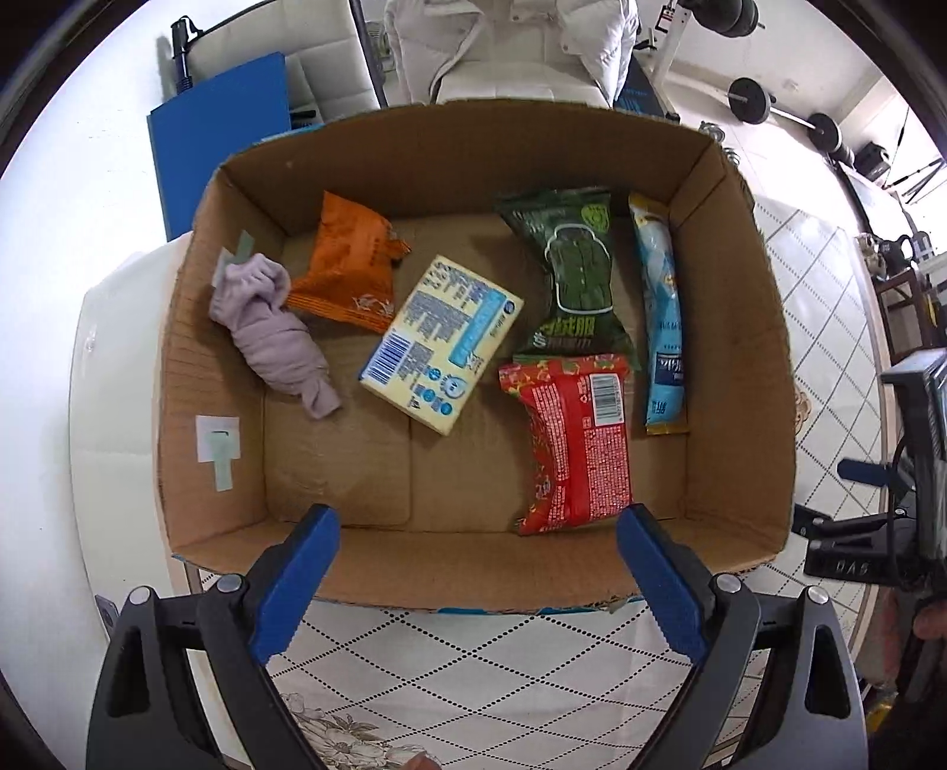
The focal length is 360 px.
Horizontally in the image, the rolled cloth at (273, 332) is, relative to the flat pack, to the left.
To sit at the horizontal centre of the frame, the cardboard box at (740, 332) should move left.
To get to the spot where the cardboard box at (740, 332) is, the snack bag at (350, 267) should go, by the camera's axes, 0.237 m right, 0.041 m down and 0.030 m back.
